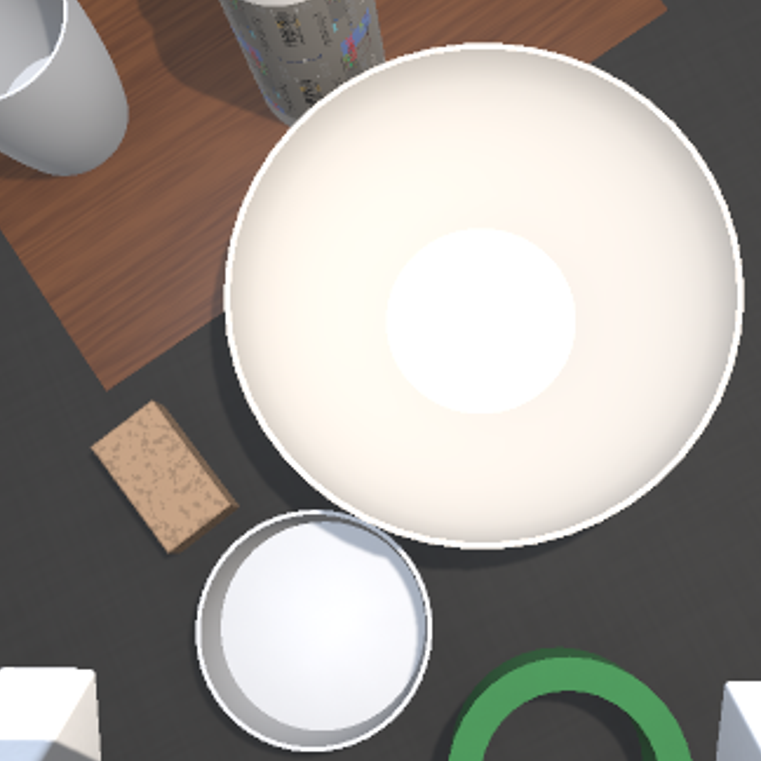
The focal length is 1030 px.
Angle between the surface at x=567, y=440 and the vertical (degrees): 53
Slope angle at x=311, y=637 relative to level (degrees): 0
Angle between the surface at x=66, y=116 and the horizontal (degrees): 88
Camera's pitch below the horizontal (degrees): 79
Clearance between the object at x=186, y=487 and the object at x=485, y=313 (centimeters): 5
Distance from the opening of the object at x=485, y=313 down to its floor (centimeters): 6
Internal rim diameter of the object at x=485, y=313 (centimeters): 22
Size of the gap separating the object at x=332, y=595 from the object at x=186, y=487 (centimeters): 2
